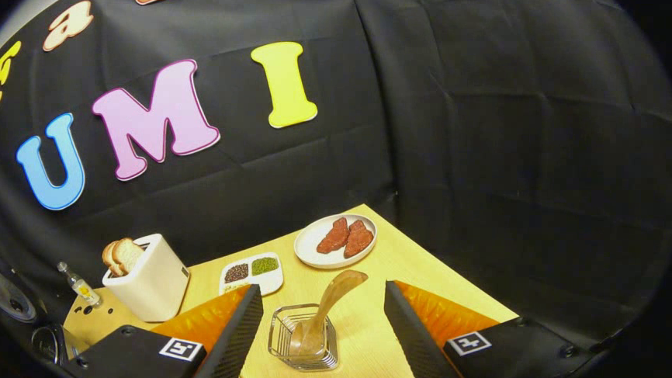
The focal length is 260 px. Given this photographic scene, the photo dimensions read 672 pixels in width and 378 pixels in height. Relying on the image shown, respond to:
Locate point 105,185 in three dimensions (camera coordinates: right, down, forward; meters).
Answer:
(-0.698, 0.002, 0.521)

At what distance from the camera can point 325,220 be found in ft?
2.243

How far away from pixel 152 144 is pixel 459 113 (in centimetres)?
97.2

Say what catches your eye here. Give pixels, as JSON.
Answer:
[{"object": "wooden spoon", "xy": [330, 304]}, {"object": "clear chopstick holder", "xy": [304, 346]}]

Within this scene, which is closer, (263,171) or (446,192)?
(263,171)

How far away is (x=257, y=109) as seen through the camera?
2.350ft

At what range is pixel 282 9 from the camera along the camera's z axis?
2.172 feet

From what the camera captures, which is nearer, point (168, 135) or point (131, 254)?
point (131, 254)

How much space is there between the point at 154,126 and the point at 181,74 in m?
0.197

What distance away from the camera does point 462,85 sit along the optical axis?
2.216 feet

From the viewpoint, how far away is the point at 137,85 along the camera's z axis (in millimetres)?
505

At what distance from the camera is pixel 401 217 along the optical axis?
3.594ft

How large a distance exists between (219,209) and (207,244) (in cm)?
14.6

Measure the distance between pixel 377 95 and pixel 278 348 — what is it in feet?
3.138

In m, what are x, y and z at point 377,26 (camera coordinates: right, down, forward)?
(0.178, -0.723, 0.781)

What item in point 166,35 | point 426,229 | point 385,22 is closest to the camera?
point 166,35

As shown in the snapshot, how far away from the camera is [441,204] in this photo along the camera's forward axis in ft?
3.007

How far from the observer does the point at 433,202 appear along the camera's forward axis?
94.0 centimetres
